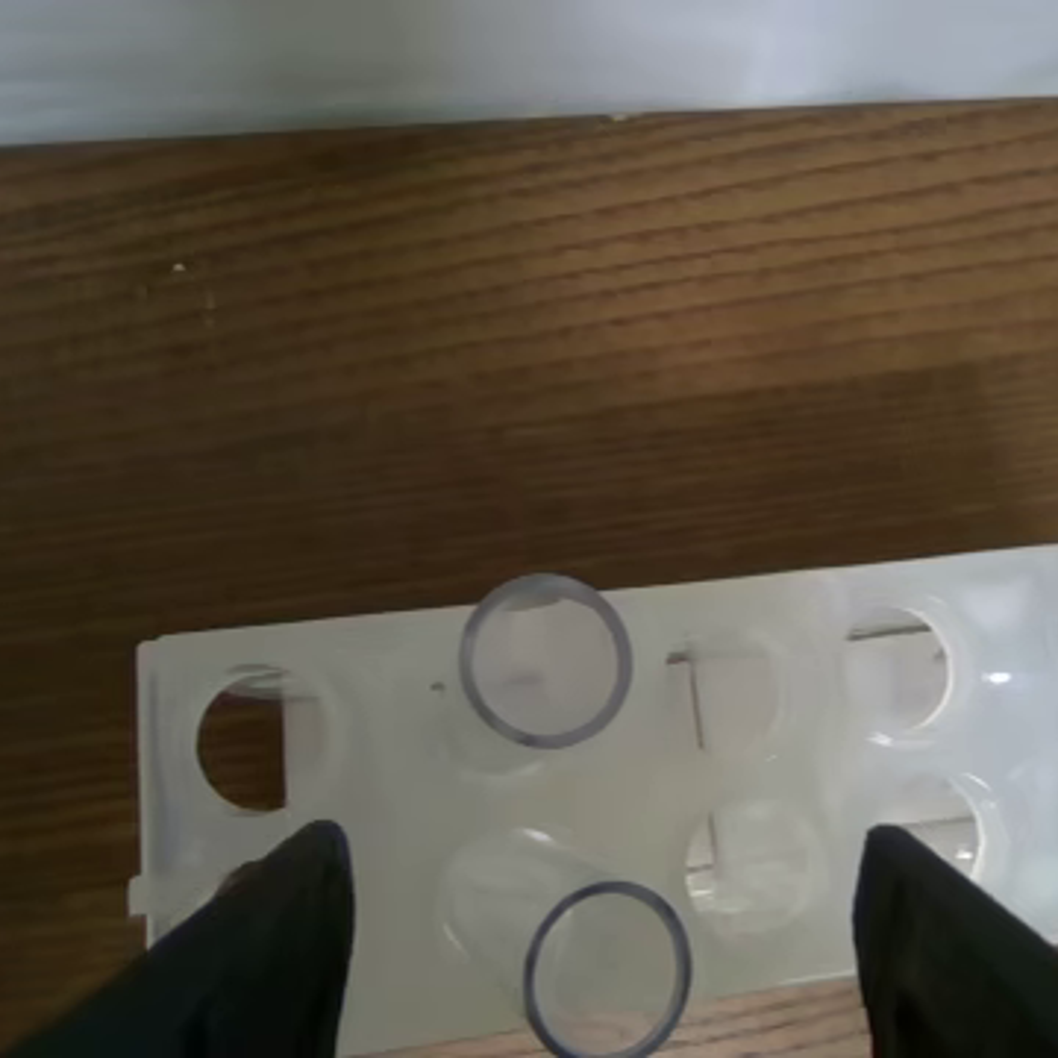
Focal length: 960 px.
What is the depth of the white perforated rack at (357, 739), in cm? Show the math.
Actual size: about 5.4 cm
Opposite edges: (760, 578), (801, 978)
Apparent size = sqrt((801 - 760)^2 + (978 - 578)^2) = 402 px
Distance = focal length * actual size / apparent size = 960 * 5.4 / 402 = 12.9 cm
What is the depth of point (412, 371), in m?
0.233
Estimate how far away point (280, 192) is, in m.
0.242
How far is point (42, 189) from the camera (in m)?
0.237
